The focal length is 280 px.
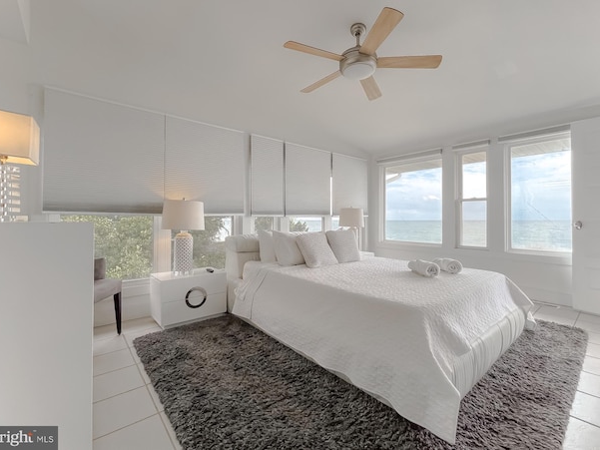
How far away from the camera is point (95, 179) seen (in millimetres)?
2733

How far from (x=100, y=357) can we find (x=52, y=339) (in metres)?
1.43

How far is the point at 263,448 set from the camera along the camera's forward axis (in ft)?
4.28

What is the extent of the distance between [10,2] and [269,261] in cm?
282

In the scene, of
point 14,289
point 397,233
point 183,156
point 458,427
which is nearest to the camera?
point 14,289

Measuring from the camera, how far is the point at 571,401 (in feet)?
5.37

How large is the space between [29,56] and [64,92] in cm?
34

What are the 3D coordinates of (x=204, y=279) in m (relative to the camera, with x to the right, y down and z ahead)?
(-1.01, 0.58, 2.96)

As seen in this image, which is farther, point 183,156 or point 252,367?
point 183,156

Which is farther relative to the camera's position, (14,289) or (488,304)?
(488,304)

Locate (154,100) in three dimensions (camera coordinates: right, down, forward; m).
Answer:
(-1.60, -1.37, 3.07)

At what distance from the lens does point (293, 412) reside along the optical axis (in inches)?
60.7

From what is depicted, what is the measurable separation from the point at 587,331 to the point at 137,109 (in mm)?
5031

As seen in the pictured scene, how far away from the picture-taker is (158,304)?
108 inches

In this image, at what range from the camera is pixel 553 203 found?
11.5 ft

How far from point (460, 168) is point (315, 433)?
428 cm

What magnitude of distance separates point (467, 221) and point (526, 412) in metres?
3.22

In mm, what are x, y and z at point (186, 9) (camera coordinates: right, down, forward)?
(-935, -1778, 2300)

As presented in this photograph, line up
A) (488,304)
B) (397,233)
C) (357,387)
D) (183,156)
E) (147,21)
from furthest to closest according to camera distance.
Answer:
(397,233), (183,156), (147,21), (488,304), (357,387)

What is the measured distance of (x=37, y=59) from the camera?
2.47 meters

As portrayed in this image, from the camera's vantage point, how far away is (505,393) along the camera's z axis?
170cm

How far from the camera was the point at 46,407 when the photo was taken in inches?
41.4
